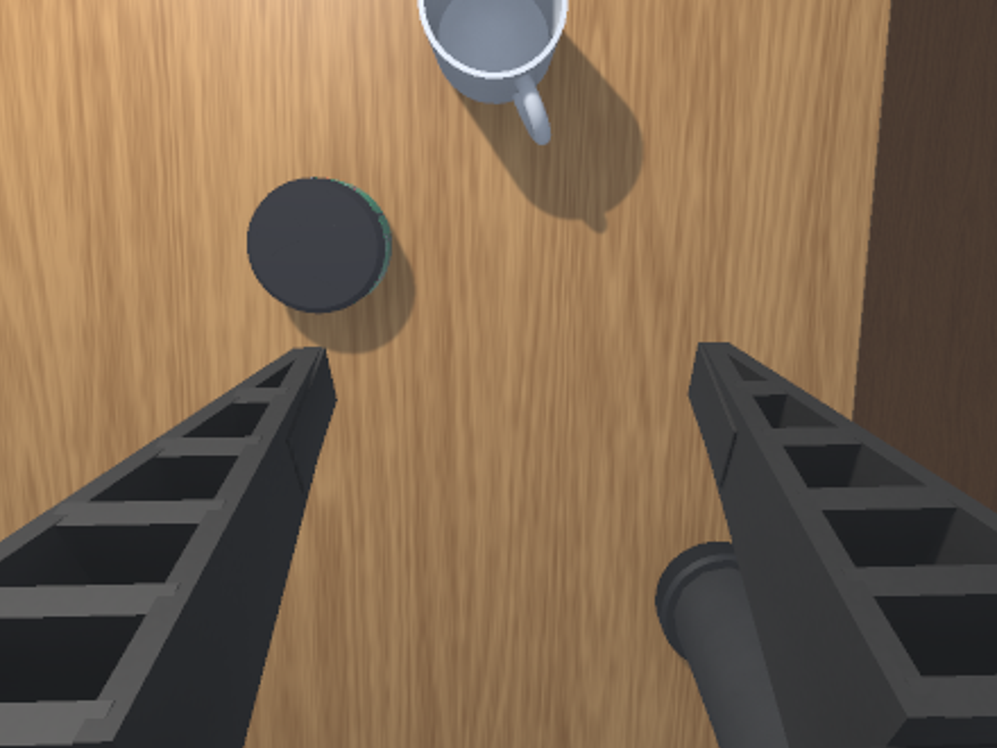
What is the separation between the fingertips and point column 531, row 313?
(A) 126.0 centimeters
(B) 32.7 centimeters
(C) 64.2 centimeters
B
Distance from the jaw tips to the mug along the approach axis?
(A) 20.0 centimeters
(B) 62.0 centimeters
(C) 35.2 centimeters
C
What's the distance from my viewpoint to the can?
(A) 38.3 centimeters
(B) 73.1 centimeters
A
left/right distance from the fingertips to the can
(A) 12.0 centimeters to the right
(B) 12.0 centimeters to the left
B
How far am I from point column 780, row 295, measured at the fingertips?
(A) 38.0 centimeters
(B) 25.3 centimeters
A
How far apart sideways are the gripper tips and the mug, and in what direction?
1.0 centimeters to the left.
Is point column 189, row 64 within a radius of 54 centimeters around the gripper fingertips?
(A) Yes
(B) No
A
